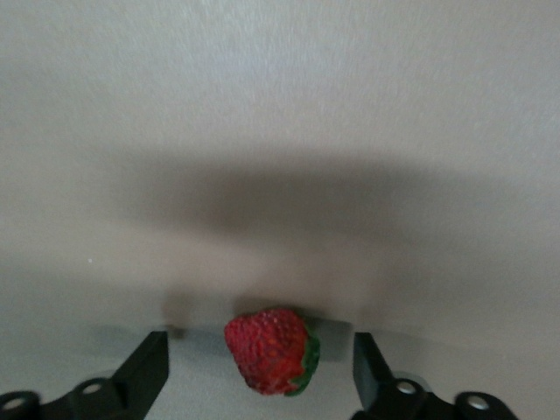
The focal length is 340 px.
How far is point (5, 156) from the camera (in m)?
0.127
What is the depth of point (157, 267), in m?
0.140
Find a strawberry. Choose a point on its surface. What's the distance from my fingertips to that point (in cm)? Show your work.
Where the fingertips would meet: pixel (261, 342), depth ~ 16.4 cm
Strawberry: pixel (271, 343), depth ~ 12.9 cm
Forward = object depth - fingertip depth = 12.9 - 16.4 = -3.5 cm
Right of the fingertips ~ 0.6 cm
Down from the fingertips ~ -1.3 cm
Total distance = sqrt(forward**2 + right**2 + down**2) = sqrt((-3.5)**2 + 0.6**2 + (-1.3)**2) = 3.8 cm
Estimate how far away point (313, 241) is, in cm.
13.7
